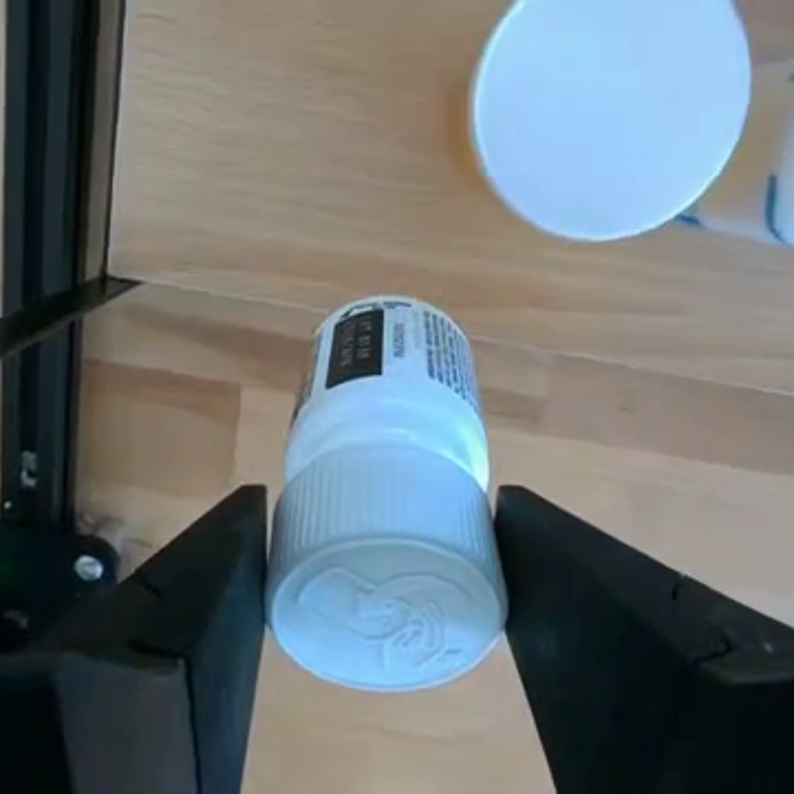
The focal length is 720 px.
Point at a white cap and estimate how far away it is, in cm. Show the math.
Position in the image: (612, 87)
Edge pixels: (473, 120), (744, 120)
Size in pixels = 744 − 473 = 271 px
Physical size ≈ 4.2 cm
Distance = focal length × physical size / size in pixels = 720 × 4.2 / 271 = 11.2 cm
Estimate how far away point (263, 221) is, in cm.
18.8
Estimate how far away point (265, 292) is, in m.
0.20
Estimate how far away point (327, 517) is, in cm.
9.7
